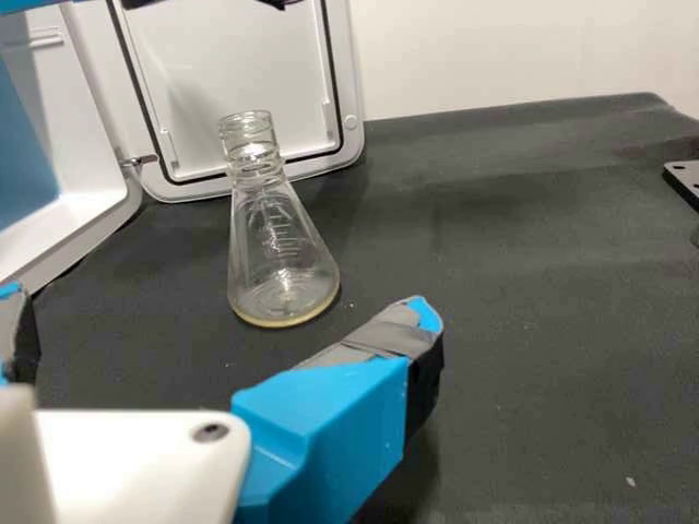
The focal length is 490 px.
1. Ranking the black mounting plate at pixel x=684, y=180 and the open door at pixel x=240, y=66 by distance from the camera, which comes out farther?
The open door
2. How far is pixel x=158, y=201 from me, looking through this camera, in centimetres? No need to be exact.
59 centimetres
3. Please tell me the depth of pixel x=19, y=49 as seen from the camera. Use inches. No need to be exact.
19 inches
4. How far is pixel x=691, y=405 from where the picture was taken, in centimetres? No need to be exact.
23 centimetres
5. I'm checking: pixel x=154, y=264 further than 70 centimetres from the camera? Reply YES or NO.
NO
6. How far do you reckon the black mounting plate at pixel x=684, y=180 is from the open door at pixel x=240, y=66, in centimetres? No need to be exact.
44 centimetres
